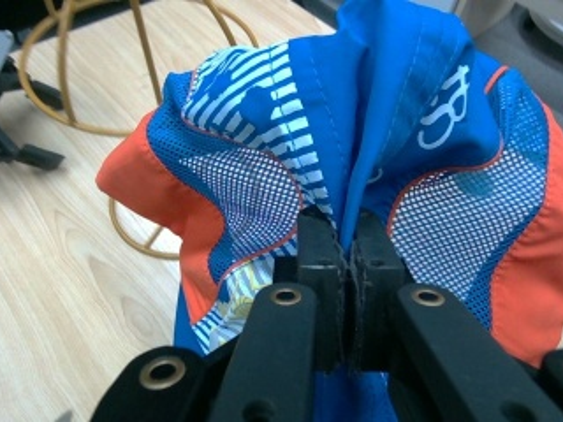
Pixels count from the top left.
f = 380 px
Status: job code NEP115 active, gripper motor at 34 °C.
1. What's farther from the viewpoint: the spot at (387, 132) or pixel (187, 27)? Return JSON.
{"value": "pixel (187, 27)"}
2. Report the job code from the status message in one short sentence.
The job code is NEP115.
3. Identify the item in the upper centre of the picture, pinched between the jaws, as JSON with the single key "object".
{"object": "bunched blue fabric item with mesh panels and orange trim"}
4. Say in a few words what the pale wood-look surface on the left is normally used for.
Walking and standing on
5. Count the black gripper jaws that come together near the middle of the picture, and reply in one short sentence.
There are two black gripper jaws.
